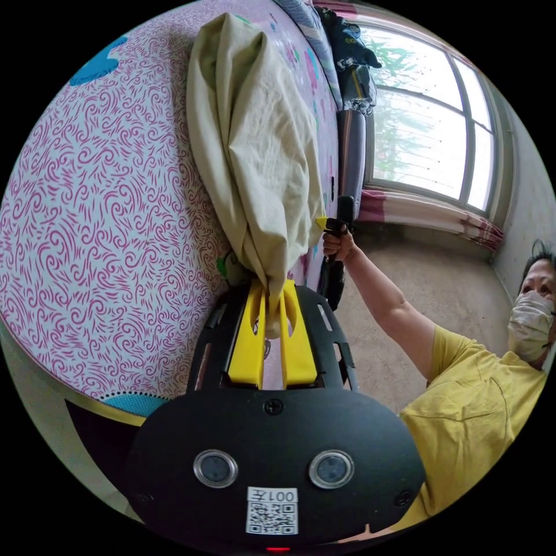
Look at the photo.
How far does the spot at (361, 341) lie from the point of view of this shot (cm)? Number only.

103.0

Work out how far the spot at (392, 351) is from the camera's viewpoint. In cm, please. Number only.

89.5

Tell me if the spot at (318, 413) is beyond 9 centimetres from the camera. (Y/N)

N

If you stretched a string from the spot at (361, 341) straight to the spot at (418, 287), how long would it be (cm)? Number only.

77.6

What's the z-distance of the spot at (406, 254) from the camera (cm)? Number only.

143.4

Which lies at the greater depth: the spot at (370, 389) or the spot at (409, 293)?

spot at (409, 293)

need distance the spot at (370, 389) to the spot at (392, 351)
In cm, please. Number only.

29.9

